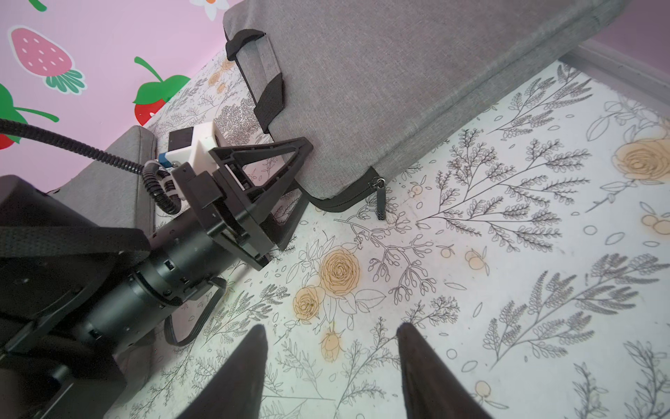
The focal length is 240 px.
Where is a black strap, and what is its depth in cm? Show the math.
Position in the image: (247, 35)
Edges: (227, 53), (255, 29)
Size in pixels = √((255 - 227)² + (53 - 29)²) = 37 px
Real size ≈ 5.5 cm
Depth = focal length × real size / size in pixels = 240 × 5.5 / 37 = 35.7 cm
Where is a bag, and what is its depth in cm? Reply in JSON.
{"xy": [368, 77], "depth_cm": 22.9}
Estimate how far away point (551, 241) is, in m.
0.160
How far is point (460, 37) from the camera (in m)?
0.209
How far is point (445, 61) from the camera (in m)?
0.206
